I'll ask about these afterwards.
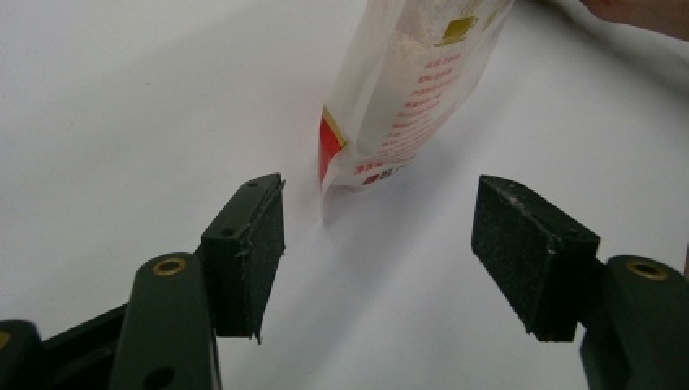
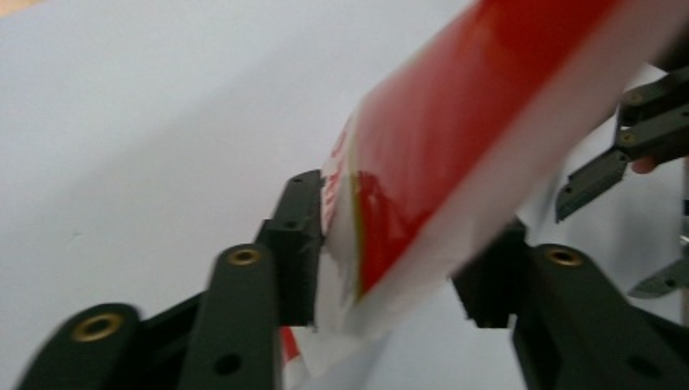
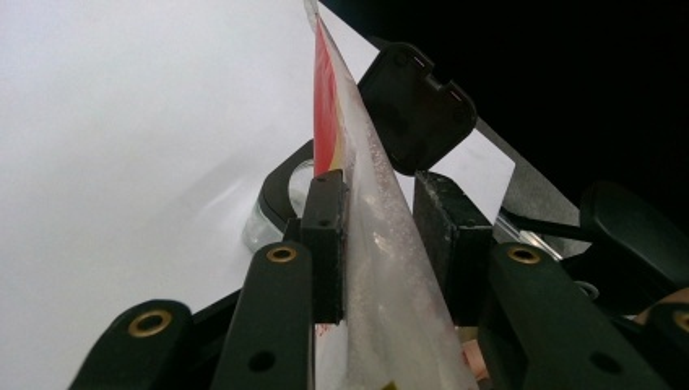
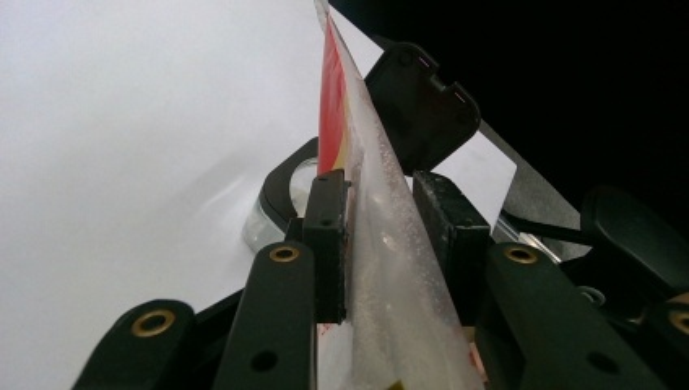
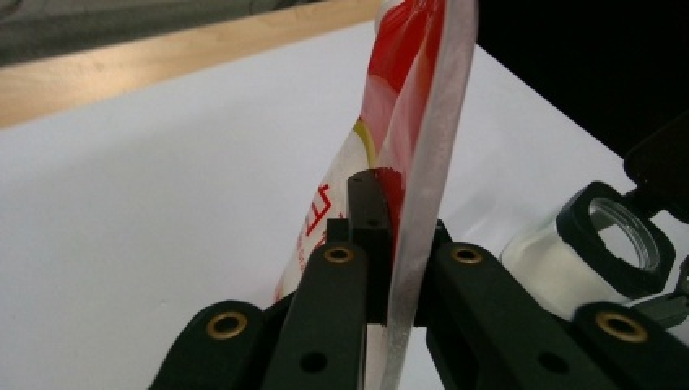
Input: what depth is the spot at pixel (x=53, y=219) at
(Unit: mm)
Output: 211 millimeters.
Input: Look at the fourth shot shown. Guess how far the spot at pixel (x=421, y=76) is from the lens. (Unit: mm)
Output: 206 millimeters.
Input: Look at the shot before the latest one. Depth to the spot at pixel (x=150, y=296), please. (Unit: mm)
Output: 235 millimeters.
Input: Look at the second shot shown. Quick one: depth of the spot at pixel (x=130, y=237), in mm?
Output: 186 millimeters.
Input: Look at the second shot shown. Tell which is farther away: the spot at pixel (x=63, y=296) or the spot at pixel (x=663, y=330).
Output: The spot at pixel (x=63, y=296).
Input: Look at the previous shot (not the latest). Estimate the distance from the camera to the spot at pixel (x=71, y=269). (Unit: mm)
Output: 224 millimeters.
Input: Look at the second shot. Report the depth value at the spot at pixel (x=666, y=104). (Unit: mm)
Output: 171 millimeters.
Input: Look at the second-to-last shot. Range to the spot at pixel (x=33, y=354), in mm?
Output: 200 millimeters.
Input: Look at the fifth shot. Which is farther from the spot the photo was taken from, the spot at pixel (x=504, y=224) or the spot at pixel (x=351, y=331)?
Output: The spot at pixel (x=504, y=224).
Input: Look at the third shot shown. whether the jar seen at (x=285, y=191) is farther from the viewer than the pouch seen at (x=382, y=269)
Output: Yep.
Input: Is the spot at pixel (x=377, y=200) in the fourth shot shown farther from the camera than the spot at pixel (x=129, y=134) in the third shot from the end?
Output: Nope.
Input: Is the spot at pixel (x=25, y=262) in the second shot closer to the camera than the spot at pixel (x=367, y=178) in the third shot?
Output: Nope.
